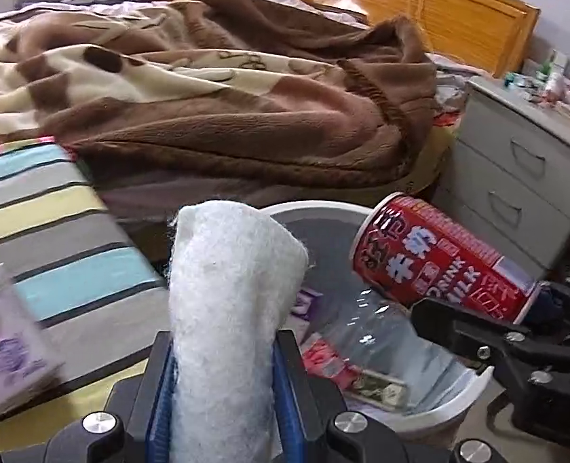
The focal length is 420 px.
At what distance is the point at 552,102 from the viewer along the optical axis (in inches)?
34.20

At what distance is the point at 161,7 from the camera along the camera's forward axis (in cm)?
97.9

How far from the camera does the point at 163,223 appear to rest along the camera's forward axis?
57.6 centimetres

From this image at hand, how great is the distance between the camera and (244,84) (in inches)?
31.75

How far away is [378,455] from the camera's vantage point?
69 mm

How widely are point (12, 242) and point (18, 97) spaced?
1.403 ft

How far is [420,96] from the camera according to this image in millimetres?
839

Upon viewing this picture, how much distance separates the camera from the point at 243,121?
600 mm

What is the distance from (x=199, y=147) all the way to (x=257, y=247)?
48.2cm

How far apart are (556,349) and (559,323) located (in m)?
0.068

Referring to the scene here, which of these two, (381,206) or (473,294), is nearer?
(473,294)

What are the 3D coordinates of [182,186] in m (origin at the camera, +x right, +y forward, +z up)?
(-0.142, 0.570, 0.063)

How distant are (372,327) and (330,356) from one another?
3.17 inches

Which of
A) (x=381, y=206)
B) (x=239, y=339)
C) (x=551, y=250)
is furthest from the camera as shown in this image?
(x=551, y=250)

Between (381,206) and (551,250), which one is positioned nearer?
(381,206)

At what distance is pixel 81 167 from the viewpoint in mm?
463

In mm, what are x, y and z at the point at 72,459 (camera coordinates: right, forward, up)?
(-37, 60, -42)
